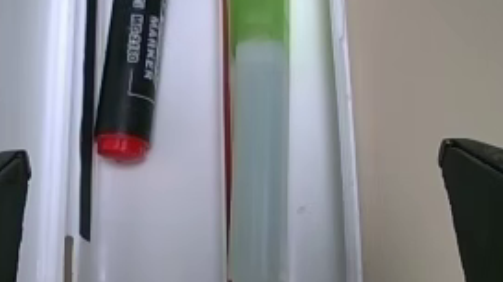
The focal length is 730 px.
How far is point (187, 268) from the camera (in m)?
0.22
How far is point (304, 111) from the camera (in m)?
0.23
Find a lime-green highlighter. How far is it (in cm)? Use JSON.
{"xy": [257, 107], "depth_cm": 21.6}
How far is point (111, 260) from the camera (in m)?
0.23
